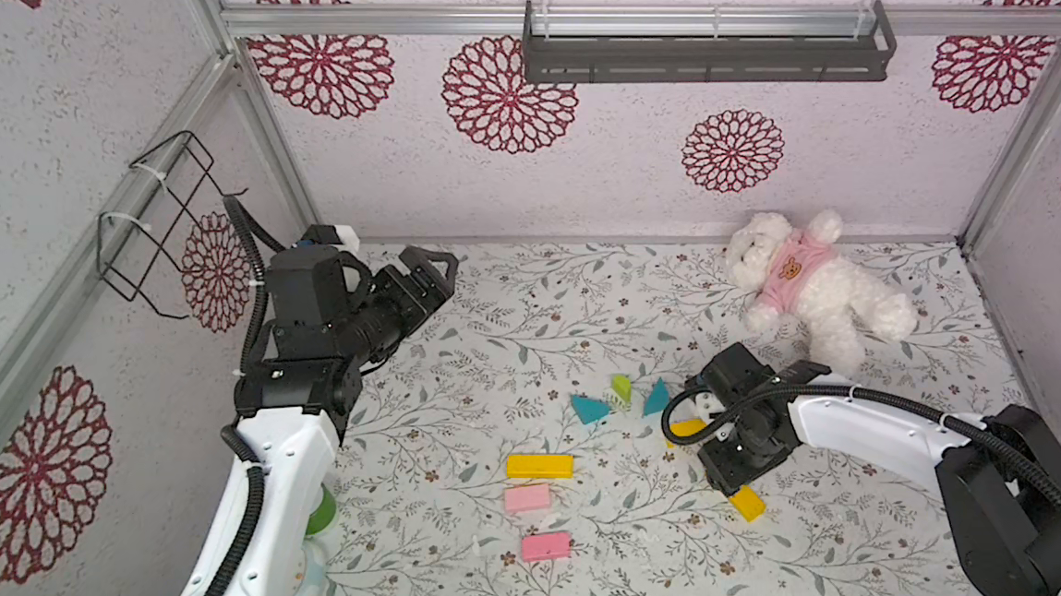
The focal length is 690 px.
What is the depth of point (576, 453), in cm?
97.3
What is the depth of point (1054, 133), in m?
1.064
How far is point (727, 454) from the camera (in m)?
0.835
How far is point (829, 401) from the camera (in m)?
0.634
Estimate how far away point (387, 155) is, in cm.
113.5
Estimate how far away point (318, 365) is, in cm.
56.4
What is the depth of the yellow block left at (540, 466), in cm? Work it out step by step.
True size: about 10.1 cm
Edge pixels: (504, 466), (577, 466)
Size in pixels = 577 - 504 = 73 px
Depth = focal length * true size / size in pixels = 690 * 10.1 / 73 = 95.5 cm
